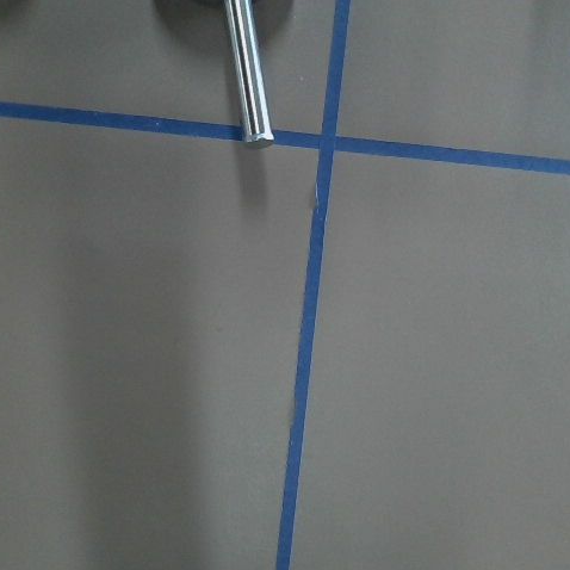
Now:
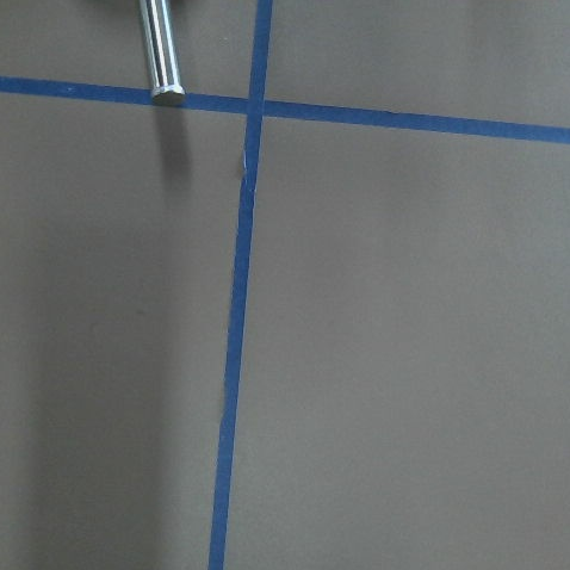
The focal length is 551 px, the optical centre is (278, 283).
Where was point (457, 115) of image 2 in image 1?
[514, 151]
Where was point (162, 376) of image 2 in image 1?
[238, 387]
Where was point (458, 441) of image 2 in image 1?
[504, 450]
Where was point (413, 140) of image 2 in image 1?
[472, 174]
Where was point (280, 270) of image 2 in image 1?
[347, 293]
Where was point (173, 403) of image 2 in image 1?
[248, 412]
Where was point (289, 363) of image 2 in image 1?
[353, 377]
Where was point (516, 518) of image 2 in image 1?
[554, 518]
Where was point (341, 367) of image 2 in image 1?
[400, 382]
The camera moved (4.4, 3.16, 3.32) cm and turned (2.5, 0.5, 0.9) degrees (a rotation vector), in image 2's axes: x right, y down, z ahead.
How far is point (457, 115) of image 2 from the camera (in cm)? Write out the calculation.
Same point in image 1: (514, 151)
Lens distortion: small
With the camera's turn undone = (514, 151) rotated by (-2.5, -0.5, -0.9) degrees = (504, 173)
Parallax in y = 173 - 115 = 58 px
Pixels from centre = 173 - 283 = -110 px
Depth = (focal length * move down - pixels from centre * move ahead) / parallax = (551 * 3.16 - (-110) * 3.32) / 58 = (1741.16 - (-365.2)) / 58 = 2106.36 / 58 = 36.3 cm
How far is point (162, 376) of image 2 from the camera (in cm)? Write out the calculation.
Same point in image 1: (238, 387)
Lens distortion: small
With the camera's turn undone = (238, 387) rotated by (-2.5, -0.5, -0.9) degrees = (235, 413)
Parallax in x = 235 - 162 = 73 px
Pixels from centre = 235 - 278 = -43 px
Depth = (focal length * move right - pixels from centre * move ahead) / parallax = (551 * 4.4 - (-43) * 3.32) / 73 = (2424.4 - (-142.76)) / 73 = 2567.16 / 73 = 35.2 cm
